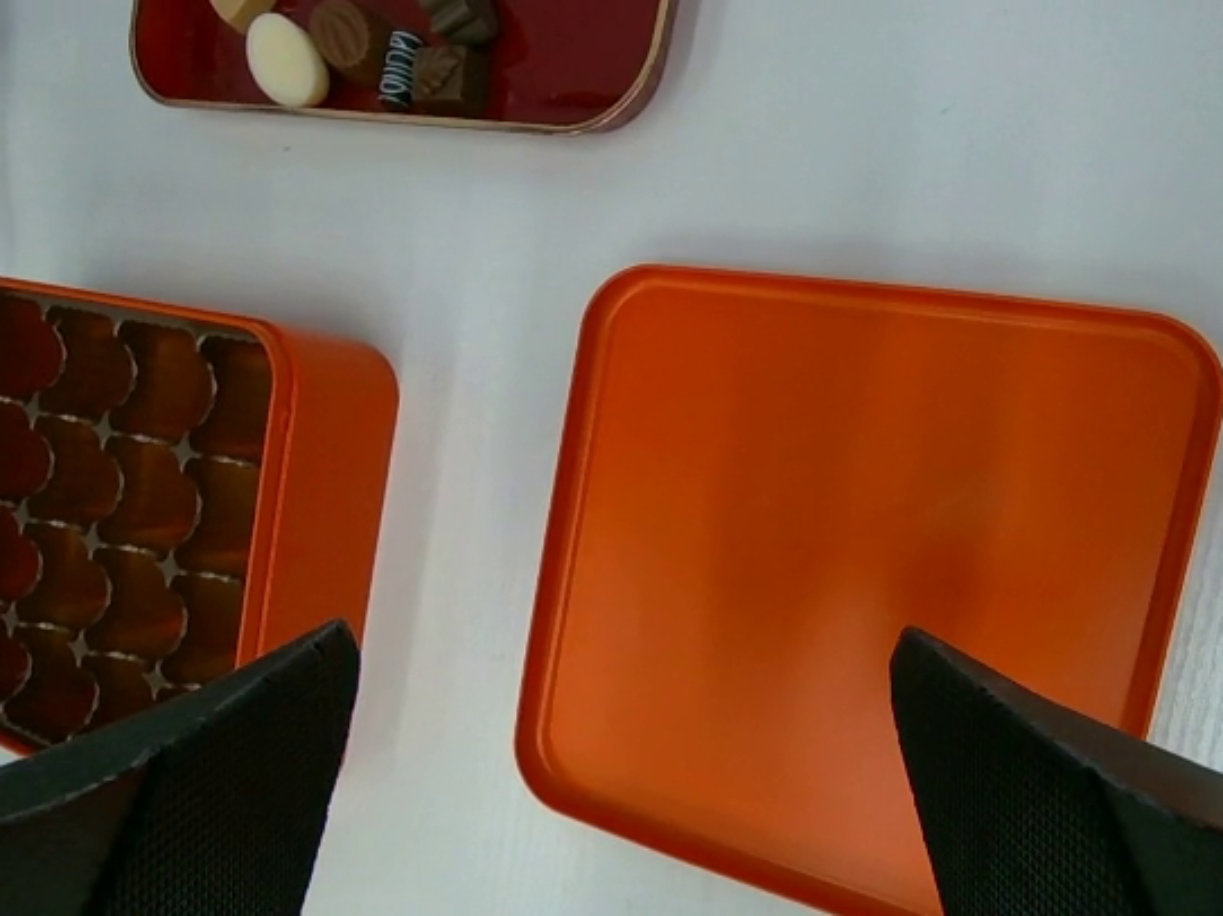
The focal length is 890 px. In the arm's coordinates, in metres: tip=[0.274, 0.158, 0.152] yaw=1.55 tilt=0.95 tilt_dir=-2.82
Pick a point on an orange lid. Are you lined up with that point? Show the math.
Orange lid: pixel (811, 468)
Spot straight below the gripper: (812, 599)
Offset right in the picture: about -0.001 m
Offset up in the picture: about 0.040 m
Picture right, in the arm's axes = (cos(yaw), sin(yaw)) = (cos(1.55), sin(1.55)) = (0.021, 1.000)
Picture up, in the arm's axes = (-sin(yaw), cos(yaw)) = (-1.000, 0.021)
Move = offset right * picture right + offset up * picture up = -0.001 * (0.021, 1.000) + 0.040 * (-1.000, 0.021) = (-0.040, 0.000) m
Target = tip + move = (0.274, 0.158) + (-0.040, 0.000) = (0.234, 0.158) m
Distance to move = sqrt((-0.040)^2 + 0.000^2) = 0.040 m
Lined up (within 0.02 m)? 0.040 >= 0.02, so no
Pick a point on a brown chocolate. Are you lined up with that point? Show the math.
Brown chocolate: pixel (450, 73)
Spot straight below the gripper: (812, 599)
Offset right in the picture: about -0.121 m
Offset up in the picture: about 0.177 m
Picture right, in the arm's axes = (cos(yaw), sin(yaw)) = (cos(1.55), sin(1.55)) = (0.021, 1.000)
Picture up, in the arm's axes = (-sin(yaw), cos(yaw)) = (-1.000, 0.021)
Move = offset right * picture right + offset up * picture up = -0.121 * (0.021, 1.000) + 0.177 * (-1.000, 0.021) = (-0.180, -0.117) m
Target = tip + move = (0.274, 0.158) + (-0.180, -0.117) = (0.094, 0.041) m
Distance to move = sqrt((-0.180)^2 + (-0.117)^2) = 0.215 m
Lined up (within 0.02 m)? 0.215 >= 0.02, so no
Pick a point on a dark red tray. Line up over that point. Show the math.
Dark red tray: pixel (576, 66)
Spot straight below the gripper: (812, 599)
Offset right in the picture: about -0.079 m
Offset up in the picture: about 0.176 m
Picture right, in the arm's axes = (cos(yaw), sin(yaw)) = (cos(1.55), sin(1.55)) = (0.021, 1.000)
Picture up, in the arm's axes = (-sin(yaw), cos(yaw)) = (-1.000, 0.021)
Move = offset right * picture right + offset up * picture up = -0.079 * (0.021, 1.000) + 0.176 * (-1.000, 0.021) = (-0.178, -0.075) m
Target = tip + move = (0.274, 0.158) + (-0.178, -0.075) = (0.096, 0.083) m
Distance to move = sqrt((-0.178)^2 + (-0.075)^2) = 0.193 m
Lined up before moving (within 0.02 m)? 0.193 >= 0.02, so no
